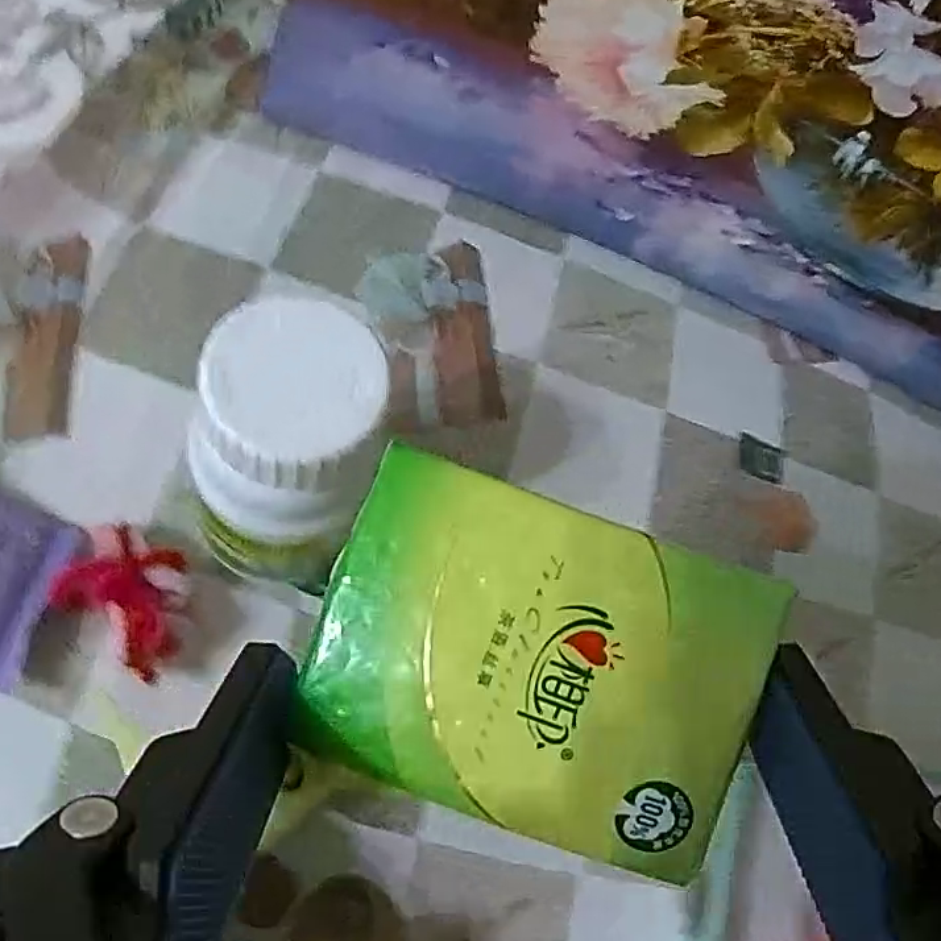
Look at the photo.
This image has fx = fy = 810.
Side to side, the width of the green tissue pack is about 6.2 cm.
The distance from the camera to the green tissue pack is 10.5 cm.
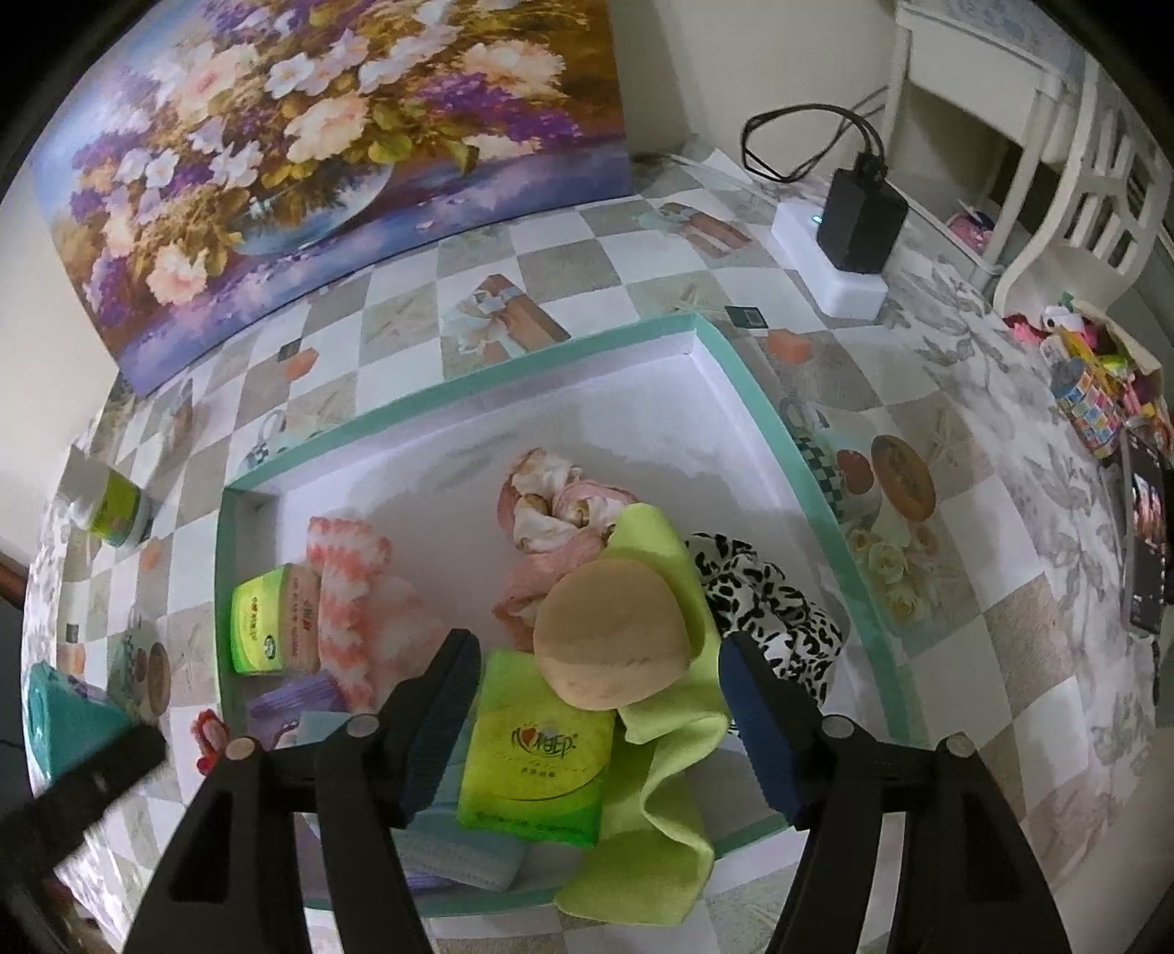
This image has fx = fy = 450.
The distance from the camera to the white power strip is 24.1 cm.
